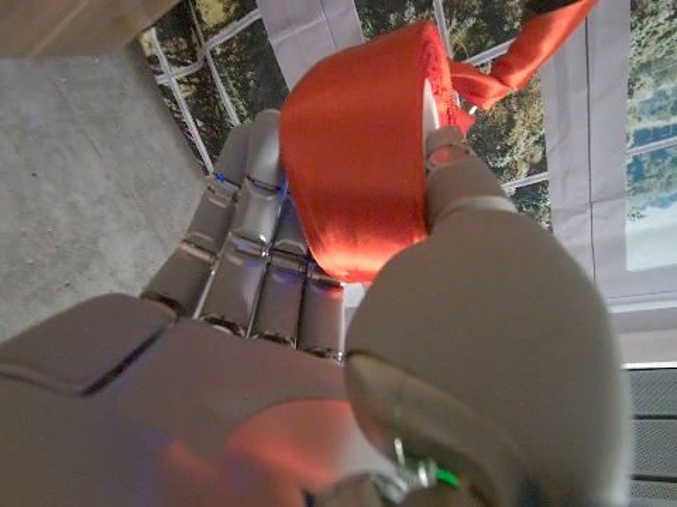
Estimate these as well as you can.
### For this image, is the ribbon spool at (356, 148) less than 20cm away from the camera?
Yes.

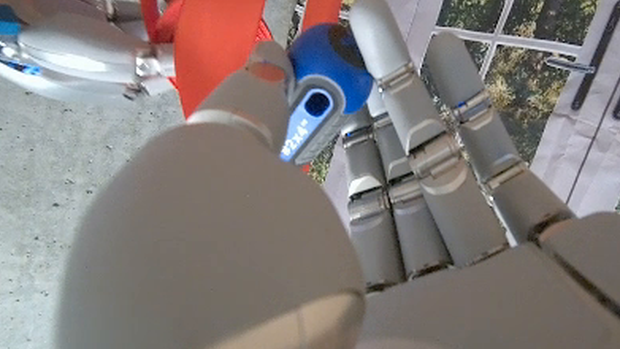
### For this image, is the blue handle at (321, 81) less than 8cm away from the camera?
No.

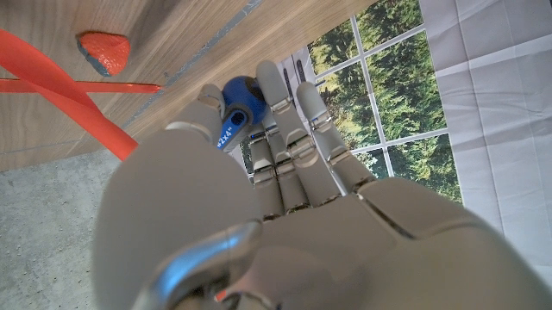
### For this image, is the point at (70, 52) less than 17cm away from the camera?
No.

